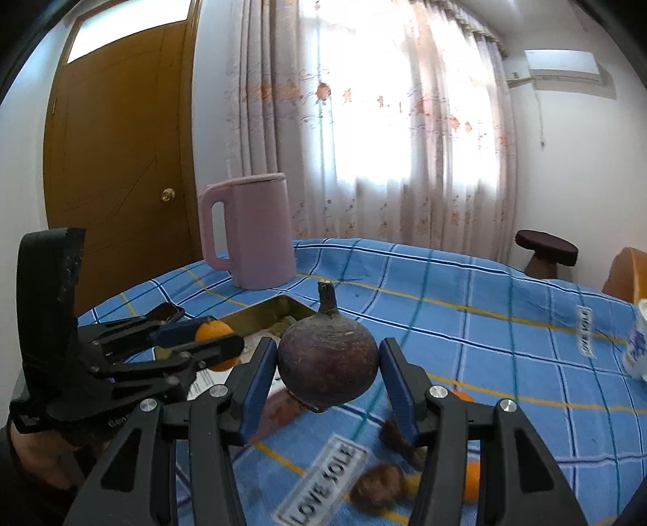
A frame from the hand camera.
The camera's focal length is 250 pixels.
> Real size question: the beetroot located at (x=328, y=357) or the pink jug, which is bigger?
the pink jug
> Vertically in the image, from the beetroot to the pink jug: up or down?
up
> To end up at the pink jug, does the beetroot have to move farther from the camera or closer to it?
farther
